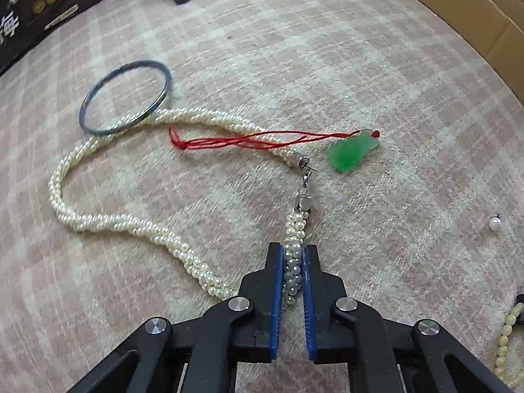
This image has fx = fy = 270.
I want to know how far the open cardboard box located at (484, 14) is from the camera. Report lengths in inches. 6.7
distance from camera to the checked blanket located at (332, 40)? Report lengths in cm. 18.0
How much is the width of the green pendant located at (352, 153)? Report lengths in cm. 1.6
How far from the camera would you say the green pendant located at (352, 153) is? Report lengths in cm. 14.1
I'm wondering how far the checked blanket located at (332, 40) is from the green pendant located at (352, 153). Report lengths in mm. 100
